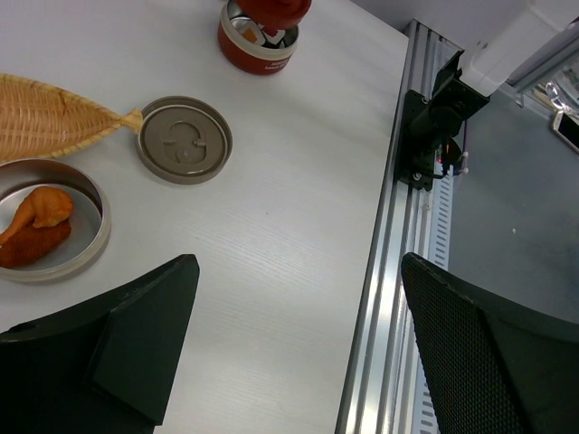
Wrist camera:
- the red lid at 278,14 left-right offset from the gripper axis: 2.5 cm left
- the red lid at 278,14 depth: 44.9 cm
- the bowl at 21,175 forward distance from tips along the gripper's pointing direction: 16.7 cm
- lateral correction for the bowl at 21,175: left
